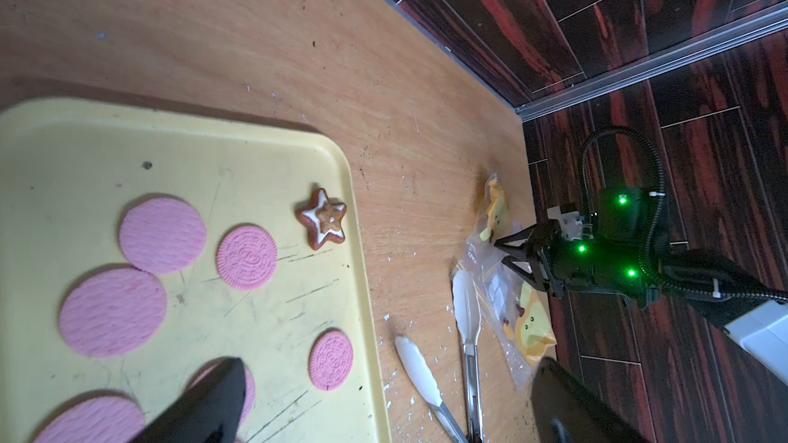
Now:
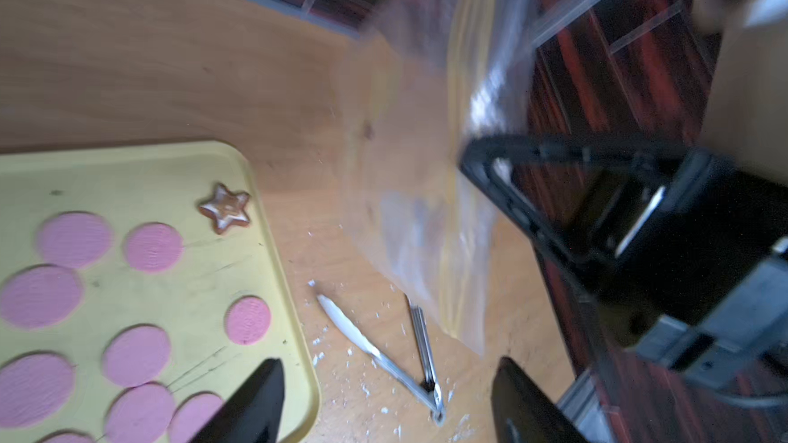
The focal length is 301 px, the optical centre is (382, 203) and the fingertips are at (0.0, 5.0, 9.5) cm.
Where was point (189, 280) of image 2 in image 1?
[278, 304]
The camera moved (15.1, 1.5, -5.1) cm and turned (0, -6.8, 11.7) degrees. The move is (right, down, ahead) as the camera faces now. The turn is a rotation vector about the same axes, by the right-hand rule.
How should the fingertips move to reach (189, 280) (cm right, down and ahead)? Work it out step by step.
Same point in image 1: (278, 304)
Lens distortion: small
With the camera's turn undone = (278, 304) rotated by (0, 6.8, -11.7) degrees = (338, 316)
Parallax in x = 338 - 189 = 149 px
Pixels from centre = 338 - 382 = -44 px
Depth = (focal length * move right - pixels from centre * move ahead) / parallax = (301 * 15.1 - (-44) * (-5.1)) / 149 = (4545.1 - 224.4) / 149 = 4320.7 / 149 = 29.0 cm
Right of the camera: about -18.7 cm
Down from the camera: about 7.0 cm
Offset = (right, down, depth) - fingertips = (-18.7, 7.0, 29.0) - (0.0, 5.0, 9.5) = (-18.7, 2.0, 19.5) cm
Would closing now pinch that exact spot? no
